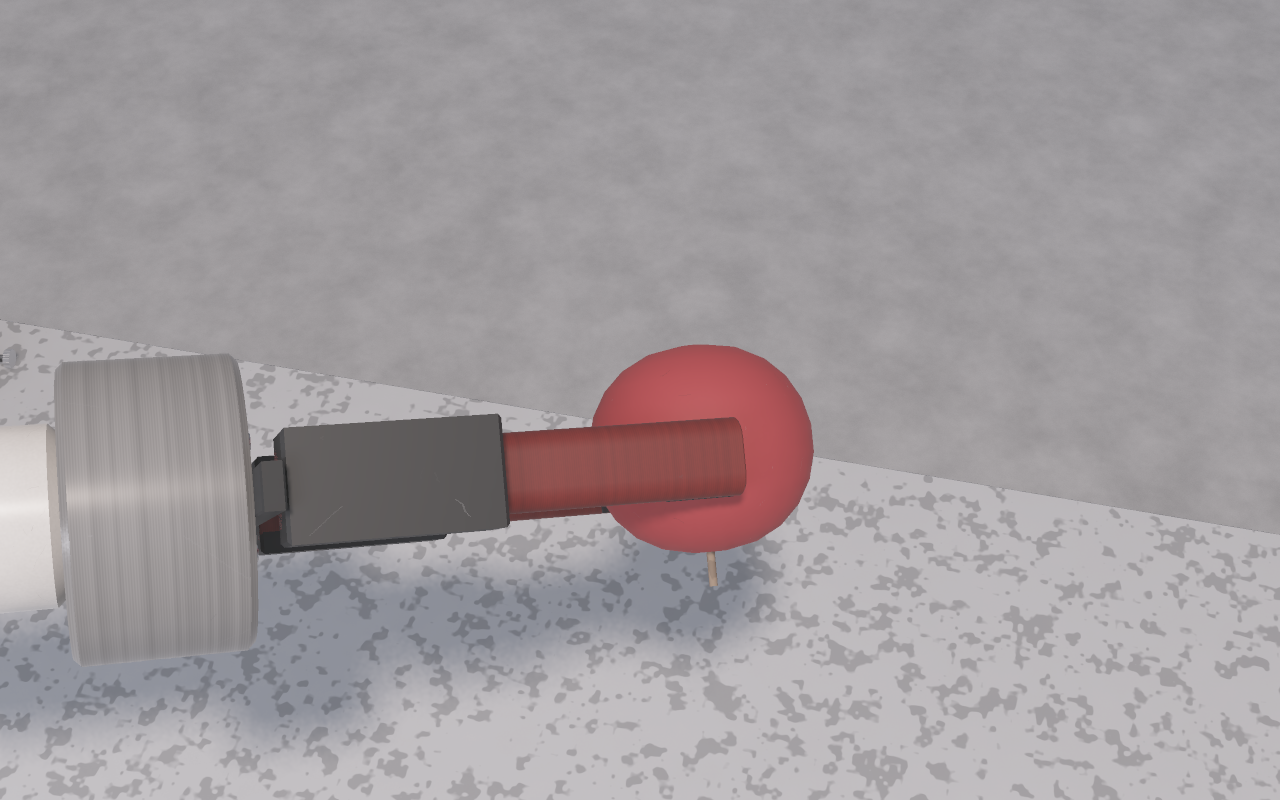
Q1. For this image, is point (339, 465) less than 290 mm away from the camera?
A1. No

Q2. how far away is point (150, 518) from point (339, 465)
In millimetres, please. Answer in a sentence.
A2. Between point (339, 465) and point (150, 518), the distance is 49 mm.

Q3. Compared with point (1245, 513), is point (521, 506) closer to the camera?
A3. Yes

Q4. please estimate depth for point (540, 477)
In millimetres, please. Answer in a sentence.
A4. The distance from the camera to point (540, 477) is 453 mm.

